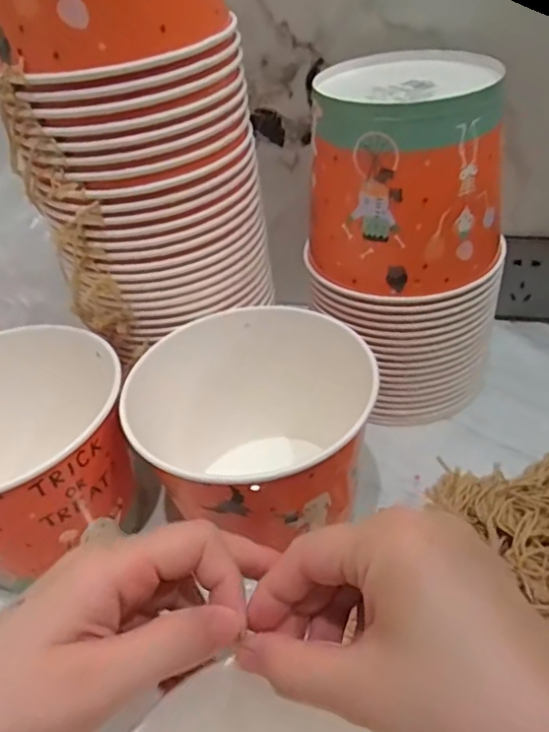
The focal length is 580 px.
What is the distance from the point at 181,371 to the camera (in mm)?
451

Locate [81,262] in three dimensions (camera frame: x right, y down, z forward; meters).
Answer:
(-0.136, -0.073, 0.413)

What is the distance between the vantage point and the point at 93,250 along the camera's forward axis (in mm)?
406

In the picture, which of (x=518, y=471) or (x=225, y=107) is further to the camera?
(x=518, y=471)

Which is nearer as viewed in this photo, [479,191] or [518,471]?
[479,191]

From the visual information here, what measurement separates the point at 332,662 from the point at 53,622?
98 mm

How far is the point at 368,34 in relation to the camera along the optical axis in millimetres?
476

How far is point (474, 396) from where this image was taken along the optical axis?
52.6 centimetres

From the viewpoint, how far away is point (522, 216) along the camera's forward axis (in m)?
0.531

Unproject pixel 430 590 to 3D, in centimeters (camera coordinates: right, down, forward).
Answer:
(4.9, 7.1, 18.3)

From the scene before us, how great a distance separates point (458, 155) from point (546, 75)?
0.573 feet

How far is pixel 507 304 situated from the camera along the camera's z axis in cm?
59.7

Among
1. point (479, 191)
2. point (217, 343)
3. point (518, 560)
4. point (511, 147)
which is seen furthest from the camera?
point (511, 147)

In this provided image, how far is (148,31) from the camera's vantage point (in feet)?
1.069

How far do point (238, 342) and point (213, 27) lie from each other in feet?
0.699

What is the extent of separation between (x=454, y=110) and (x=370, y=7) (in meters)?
0.164

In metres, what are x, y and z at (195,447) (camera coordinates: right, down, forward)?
(-0.063, 0.066, 0.470)

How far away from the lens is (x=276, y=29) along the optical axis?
1.619 ft

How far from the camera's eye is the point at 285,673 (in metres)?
0.207

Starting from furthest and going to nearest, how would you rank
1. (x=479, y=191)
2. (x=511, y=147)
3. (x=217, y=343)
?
(x=511, y=147), (x=217, y=343), (x=479, y=191)

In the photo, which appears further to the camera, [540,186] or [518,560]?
[540,186]

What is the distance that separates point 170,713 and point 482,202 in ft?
1.185

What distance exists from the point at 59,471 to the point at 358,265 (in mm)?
249
